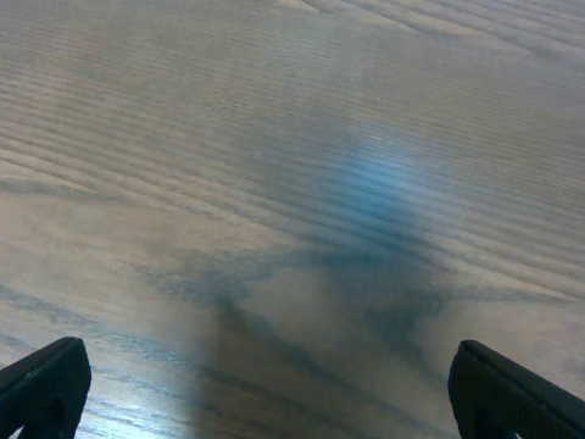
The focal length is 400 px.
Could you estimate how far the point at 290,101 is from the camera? 25.3 centimetres
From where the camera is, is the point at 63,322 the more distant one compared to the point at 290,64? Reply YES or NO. NO
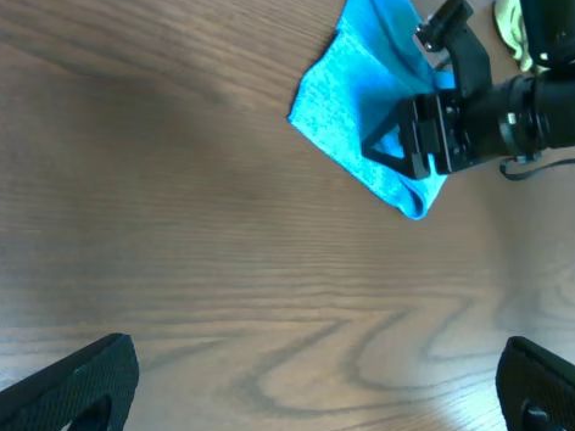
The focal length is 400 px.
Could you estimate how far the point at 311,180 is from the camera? 35.0 centimetres
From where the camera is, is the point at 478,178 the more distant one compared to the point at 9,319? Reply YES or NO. YES
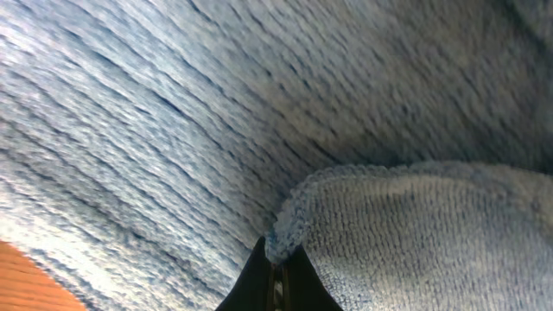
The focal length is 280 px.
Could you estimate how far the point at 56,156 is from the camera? 9.1 centimetres
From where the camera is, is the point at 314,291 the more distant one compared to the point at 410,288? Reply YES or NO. NO
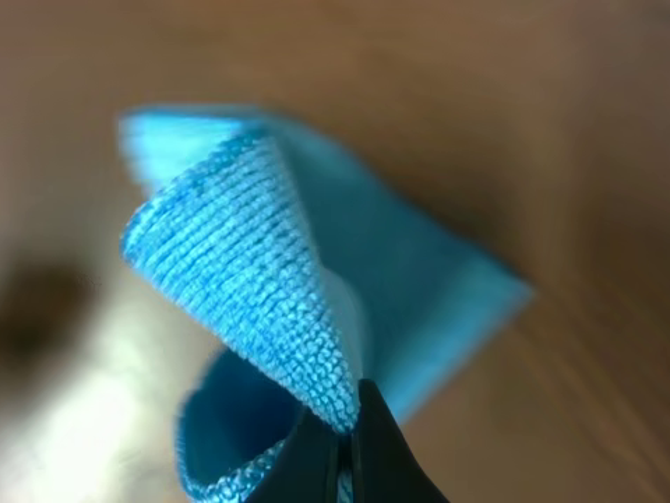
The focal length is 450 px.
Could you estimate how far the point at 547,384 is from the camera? 29.3 centimetres
